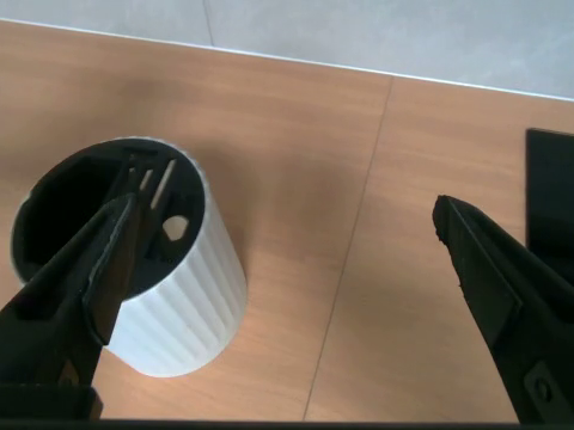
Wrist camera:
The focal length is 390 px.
The estimated depth of point (219, 182) from the camera is 539 millimetres.
The estimated depth of point (330, 73) from the camera is 643 millimetres.
The estimated depth of point (22, 153) from the camera is 585 millimetres.
The estimated depth of point (319, 259) from the camera is 475 millimetres.
The estimated depth of point (389, 356) from the camera is 415 millimetres.
